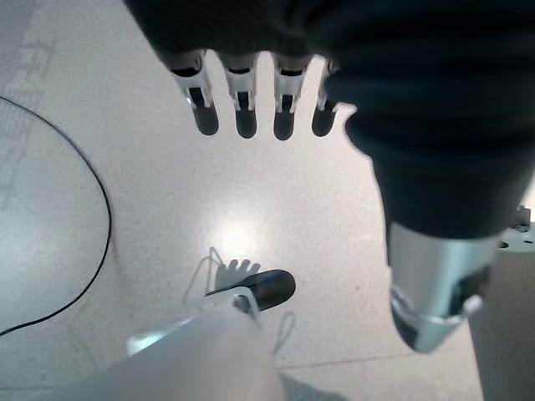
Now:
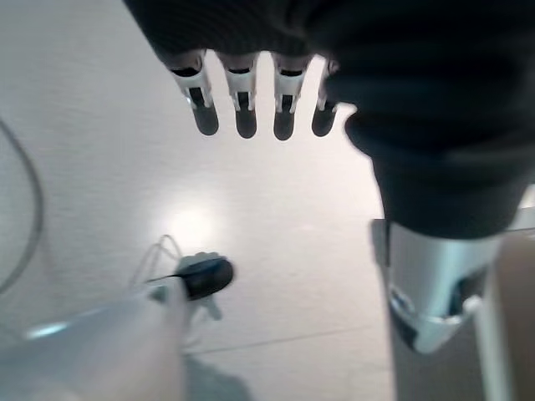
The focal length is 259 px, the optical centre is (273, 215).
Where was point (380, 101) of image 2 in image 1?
on the gripper
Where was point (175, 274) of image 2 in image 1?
[236, 285]
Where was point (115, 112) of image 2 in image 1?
[176, 130]
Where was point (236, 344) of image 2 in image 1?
[301, 362]
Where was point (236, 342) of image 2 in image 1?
[300, 360]
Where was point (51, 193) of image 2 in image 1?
[122, 208]
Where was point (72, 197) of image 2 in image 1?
[140, 211]
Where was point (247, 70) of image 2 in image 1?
on the gripper
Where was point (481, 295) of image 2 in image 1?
on the gripper
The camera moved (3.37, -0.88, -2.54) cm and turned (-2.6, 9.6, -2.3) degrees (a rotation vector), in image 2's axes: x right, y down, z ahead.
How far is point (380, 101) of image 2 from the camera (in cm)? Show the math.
In image 1: it moves with the camera, so can't triangulate
Depth by eye ≈ 6.0 cm
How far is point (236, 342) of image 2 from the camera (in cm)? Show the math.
In image 1: (300, 360)
Lens distortion: small
With the camera's turn undone = (300, 360) rotated by (2.6, -9.6, 2.3) degrees = (251, 345)
Disparity in x = 251 − 236 = 15 px
Pixels from centre = 251 − 273 = -22 px
Depth = (focal length × move right − pixels from centre × move ahead) ÷ disparity = (259 × 3.37 − (-22) × (-2.54)) ÷ 15 = (872.83 − 55.88) ÷ 15 = 816.95 ÷ 15 = 54.5 cm
